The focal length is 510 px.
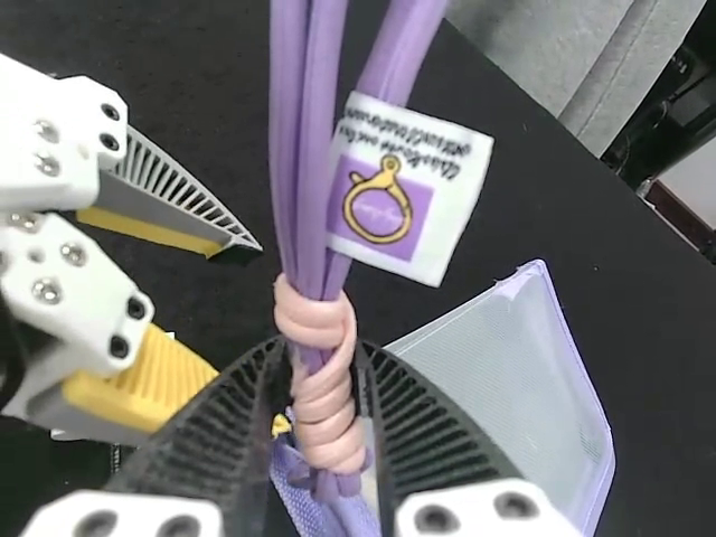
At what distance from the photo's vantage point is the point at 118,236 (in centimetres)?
26.4

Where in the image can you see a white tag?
(403,180)

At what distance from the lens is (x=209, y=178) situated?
0.295 m

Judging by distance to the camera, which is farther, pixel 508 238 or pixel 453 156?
pixel 508 238

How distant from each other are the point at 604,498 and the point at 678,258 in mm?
207

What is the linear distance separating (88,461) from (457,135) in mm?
210

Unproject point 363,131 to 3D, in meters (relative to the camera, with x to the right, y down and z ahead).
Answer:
(0.002, -0.025, 0.094)

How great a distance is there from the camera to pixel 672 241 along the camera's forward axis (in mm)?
401

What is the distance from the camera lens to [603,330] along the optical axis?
0.338 meters

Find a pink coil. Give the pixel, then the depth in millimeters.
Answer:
(326, 420), 120 millimeters

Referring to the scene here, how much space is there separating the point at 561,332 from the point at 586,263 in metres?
0.065

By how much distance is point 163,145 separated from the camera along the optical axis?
11.64 inches

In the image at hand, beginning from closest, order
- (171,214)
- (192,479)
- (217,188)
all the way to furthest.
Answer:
(192,479), (171,214), (217,188)

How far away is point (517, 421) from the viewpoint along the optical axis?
0.944 ft

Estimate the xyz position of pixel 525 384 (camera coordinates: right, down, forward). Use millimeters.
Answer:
(103, 71, 300)

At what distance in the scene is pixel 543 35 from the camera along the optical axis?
552mm

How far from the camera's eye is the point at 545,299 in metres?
0.334

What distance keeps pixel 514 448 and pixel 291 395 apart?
20.1 centimetres

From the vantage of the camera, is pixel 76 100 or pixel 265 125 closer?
pixel 76 100
